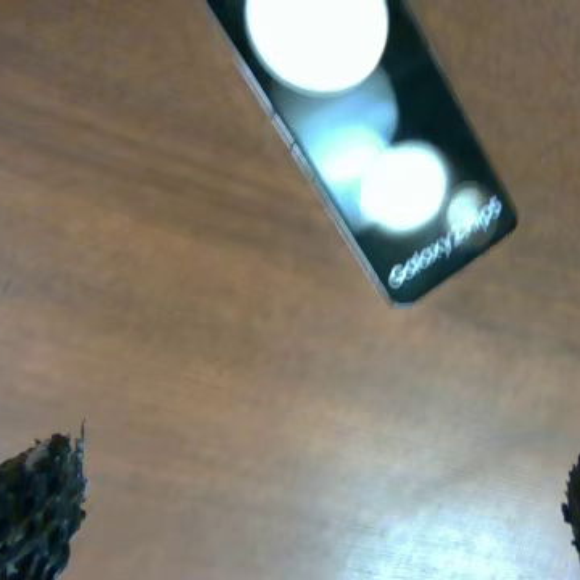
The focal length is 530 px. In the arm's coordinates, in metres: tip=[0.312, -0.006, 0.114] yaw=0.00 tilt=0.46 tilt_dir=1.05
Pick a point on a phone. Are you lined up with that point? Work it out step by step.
Phone: at (340, 70)
Going straight down, the gripper lands at: (259, 351)
Offset right in the image ≈ 0.031 m
Offset up in the image ≈ 0.116 m
Image right, in the arm's axes = (cos(yaw), sin(yaw)) = (cos(0.00), sin(0.00)) = (1.000, 0.000)
Image up, in the arm's axes = (-sin(yaw), cos(yaw)) = (0.000, 1.000)
Move = offset right * image right + offset up * image up = 0.031 * (1.000, 0.000) + 0.116 * (0.000, 1.000) = (0.031, 0.116) m
Target = tip + move = (0.312, -0.006) + (0.031, 0.116) = (0.343, 0.110) m
Length of the move = sqrt(0.031^2 + 0.116^2) = 0.120 m
Lined up (within 0.02 m)? 0.120 >= 0.02, so no
